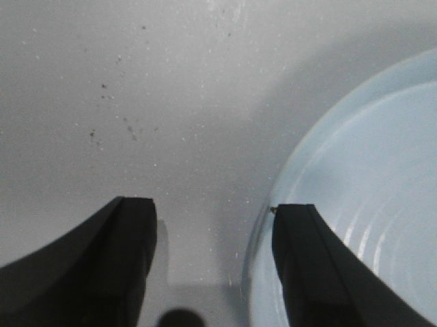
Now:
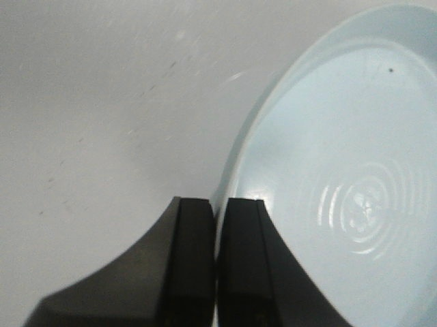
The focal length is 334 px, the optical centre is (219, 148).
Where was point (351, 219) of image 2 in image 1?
out of view
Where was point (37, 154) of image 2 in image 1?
[85, 45]
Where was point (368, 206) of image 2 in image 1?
out of view
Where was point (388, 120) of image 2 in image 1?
out of view
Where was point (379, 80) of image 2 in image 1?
out of view
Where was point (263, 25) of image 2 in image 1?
out of view
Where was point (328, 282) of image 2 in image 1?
out of view
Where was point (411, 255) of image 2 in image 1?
out of view
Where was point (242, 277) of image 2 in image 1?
on the gripper
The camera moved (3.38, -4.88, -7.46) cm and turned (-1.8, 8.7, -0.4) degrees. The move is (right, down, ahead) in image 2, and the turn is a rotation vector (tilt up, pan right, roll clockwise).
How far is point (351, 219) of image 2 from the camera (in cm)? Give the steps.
In image 1: out of view, so can't triangulate
Depth by eye ≈ 16.7 cm
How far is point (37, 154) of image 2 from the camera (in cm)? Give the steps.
In image 1: (85, 45)
Lens distortion: small
Corrected for the turn = (85, 45) rotated by (1.8, -8.7, 0.4) degrees = (21, 24)
Parallax in y = 24 - 154 = -130 px
Pixels from centre = 24 - 148 = -124 px
Depth = (focal length · move down - pixels from centre · move ahead) / parallax = (334 · (-4.88) - (-124) · (-7.46)) / (-130) = (-1629.92 - 925.04) / (-130) = -2554.96 / (-130) = 19.7 cm
